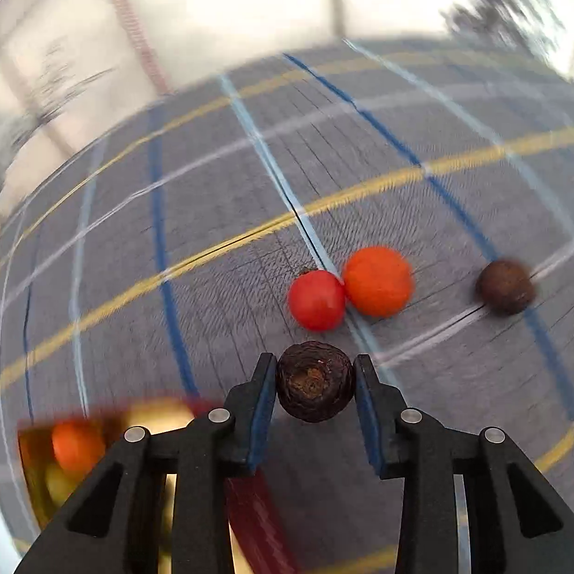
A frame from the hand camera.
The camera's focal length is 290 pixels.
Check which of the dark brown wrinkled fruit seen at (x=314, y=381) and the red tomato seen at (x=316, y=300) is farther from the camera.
red tomato

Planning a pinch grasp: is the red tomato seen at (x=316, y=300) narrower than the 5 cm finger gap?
Yes

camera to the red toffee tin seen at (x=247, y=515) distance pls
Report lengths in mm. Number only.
111

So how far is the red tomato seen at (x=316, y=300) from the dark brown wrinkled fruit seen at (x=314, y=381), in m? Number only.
0.040

